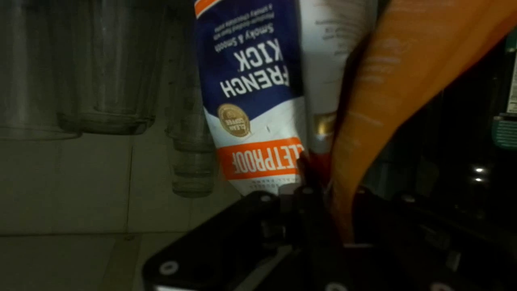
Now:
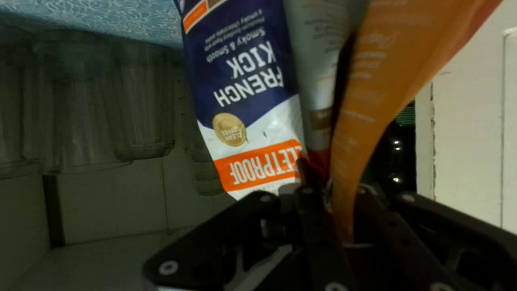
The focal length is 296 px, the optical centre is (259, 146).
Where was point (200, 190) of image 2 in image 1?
[178, 189]
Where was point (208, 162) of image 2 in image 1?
[194, 153]
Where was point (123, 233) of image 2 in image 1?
[64, 230]
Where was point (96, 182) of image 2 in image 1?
[36, 156]
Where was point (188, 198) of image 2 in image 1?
[160, 195]
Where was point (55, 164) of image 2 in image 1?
out of view
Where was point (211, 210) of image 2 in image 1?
[186, 215]
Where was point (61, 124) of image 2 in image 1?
out of view
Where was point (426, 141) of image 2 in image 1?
out of view
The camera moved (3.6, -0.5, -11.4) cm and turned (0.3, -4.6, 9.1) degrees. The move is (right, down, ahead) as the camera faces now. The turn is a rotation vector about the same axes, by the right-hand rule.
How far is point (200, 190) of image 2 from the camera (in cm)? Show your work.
In image 1: (178, 189)
Lens distortion: small
With the camera's turn undone = (178, 189) rotated by (-0.3, 4.6, -9.1) degrees = (211, 200)
Shift in x = 211 - 200 = 11 px
Pixels from centre = 211 - 259 = -48 px
Depth = (focal length · move right - pixels from centre · move ahead) / shift = (296 · 3.6 - (-48) · (-11.4)) / 11 = (1065.6 - 547.2) / 11 = 518.4 / 11 = 47.1 cm
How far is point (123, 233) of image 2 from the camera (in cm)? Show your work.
In image 1: (64, 230)
Lens distortion: small
With the camera's turn undone = (64, 230) rotated by (-0.3, 4.6, -9.1) degrees = (111, 254)
Shift in y = 254 - 233 = 21 px
Pixels from centre = 254 - 146 = 108 px
Depth = (focal length · move down - pixels from centre · move ahead) / shift = (296 · (-0.5) - 108 · (-11.4)) / 21 = (-148 - (-1231.2)) / 21 = 1083.2 / 21 = 51.6 cm
